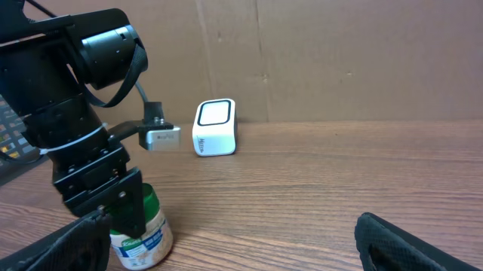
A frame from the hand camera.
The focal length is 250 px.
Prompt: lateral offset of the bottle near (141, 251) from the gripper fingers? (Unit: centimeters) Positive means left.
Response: +11.3

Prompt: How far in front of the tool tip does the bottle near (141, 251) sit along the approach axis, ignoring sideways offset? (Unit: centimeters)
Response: 12.5

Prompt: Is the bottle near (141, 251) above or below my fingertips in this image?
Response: below

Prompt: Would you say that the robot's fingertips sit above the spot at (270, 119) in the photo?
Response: no

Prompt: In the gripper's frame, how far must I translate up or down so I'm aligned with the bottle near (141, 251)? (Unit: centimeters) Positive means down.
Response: +16.7

